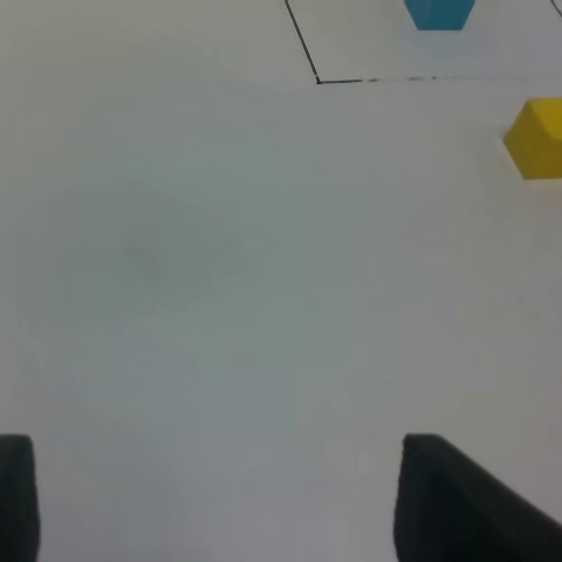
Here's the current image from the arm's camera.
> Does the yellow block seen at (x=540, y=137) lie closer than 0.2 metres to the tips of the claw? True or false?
False.
